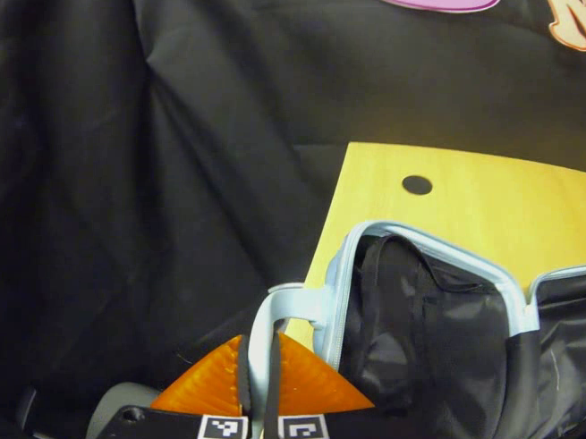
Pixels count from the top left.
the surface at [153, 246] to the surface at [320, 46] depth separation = 0.191 meters
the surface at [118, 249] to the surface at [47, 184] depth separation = 0.153 meters
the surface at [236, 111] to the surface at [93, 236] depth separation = 0.084 meters
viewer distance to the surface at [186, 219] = 0.632 meters
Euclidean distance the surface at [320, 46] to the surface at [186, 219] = 0.505 meters
